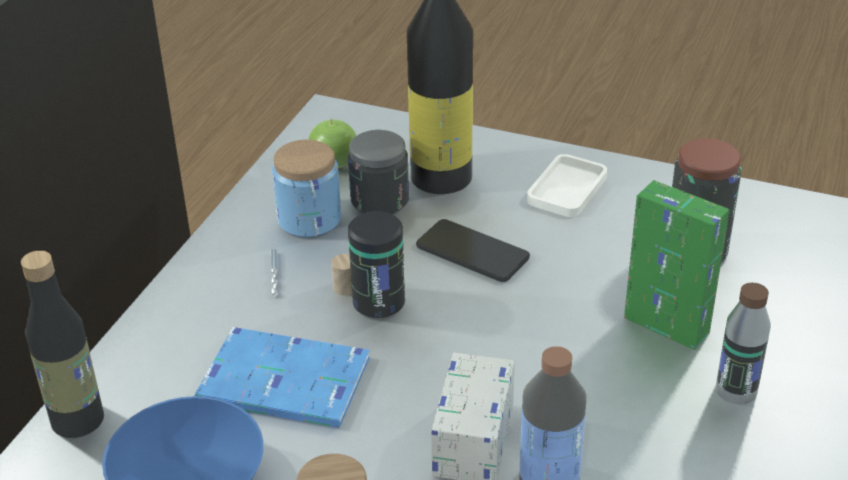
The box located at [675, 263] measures 10 cm across.
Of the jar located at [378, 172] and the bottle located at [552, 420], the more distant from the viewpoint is the jar.
